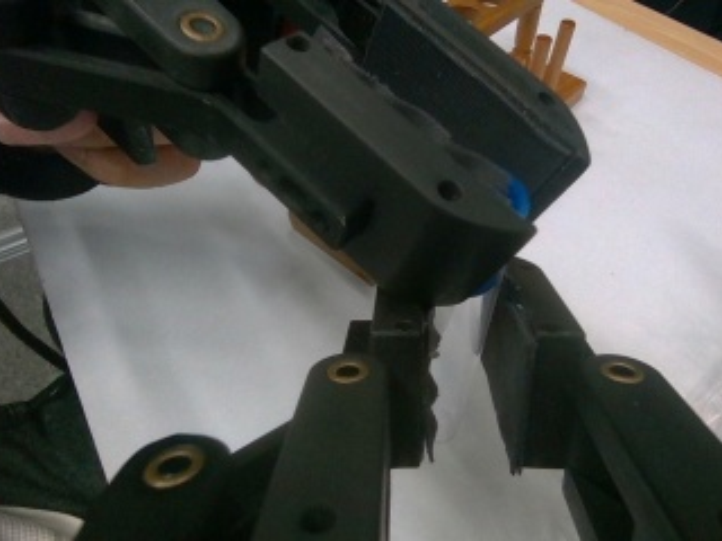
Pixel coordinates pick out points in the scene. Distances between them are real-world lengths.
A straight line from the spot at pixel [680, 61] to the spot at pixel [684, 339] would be 287 mm long.
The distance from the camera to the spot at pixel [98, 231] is 305 mm.
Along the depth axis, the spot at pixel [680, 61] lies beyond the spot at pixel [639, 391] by 330 mm.
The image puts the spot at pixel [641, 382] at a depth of 65 mm.
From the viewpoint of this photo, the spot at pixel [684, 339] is 236 mm away.
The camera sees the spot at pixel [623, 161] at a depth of 320 mm.
